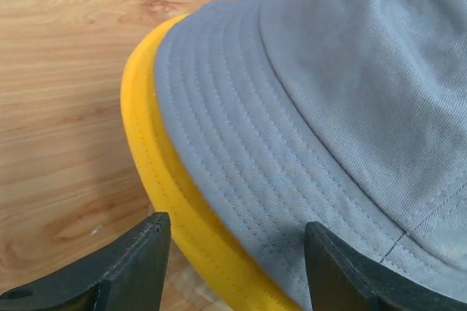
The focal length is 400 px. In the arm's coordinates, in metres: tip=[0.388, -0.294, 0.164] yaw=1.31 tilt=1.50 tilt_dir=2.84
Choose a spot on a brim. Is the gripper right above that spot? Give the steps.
Brim: pixel (238, 279)
Going straight down, the gripper lands at: (236, 226)
Gap right in the image ~ 0.008 m
Gap up in the image ~ -0.014 m
Image right, in the arm's axes = (cos(yaw), sin(yaw)) = (cos(1.31), sin(1.31)) = (0.258, 0.966)
Image up, in the arm's axes = (-sin(yaw), cos(yaw)) = (-0.966, 0.258)
Move = gap right * image right + gap up * image up = 0.008 * (0.258, 0.966) + (-0.014) * (-0.966, 0.258) = (0.016, 0.004) m
Target = tip + move = (0.388, -0.294) + (0.016, 0.004) = (0.404, -0.290) m
Distance to move = sqrt(0.016**2 + 0.004**2) = 0.016 m
Lined up (within 0.02 m)? 0.016 < 0.02, so yes
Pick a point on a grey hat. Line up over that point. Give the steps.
Grey hat: pixel (389, 96)
Going straight down, the gripper lands at: (236, 226)
Gap right in the image ~ 0.024 m
Gap up in the image ~ 0.032 m
Image right, in the arm's axes = (cos(yaw), sin(yaw)) = (cos(1.31), sin(1.31)) = (0.258, 0.966)
Image up, in the arm's axes = (-sin(yaw), cos(yaw)) = (-0.966, 0.258)
Move = gap right * image right + gap up * image up = 0.024 * (0.258, 0.966) + 0.032 * (-0.966, 0.258) = (-0.025, 0.031) m
Target = tip + move = (0.388, -0.294) + (-0.025, 0.031) = (0.363, -0.263) m
Distance to move = sqrt((-0.025)**2 + 0.031**2) = 0.040 m
Lined up to begin with (within 0.02 m)? 0.040 >= 0.02, so no
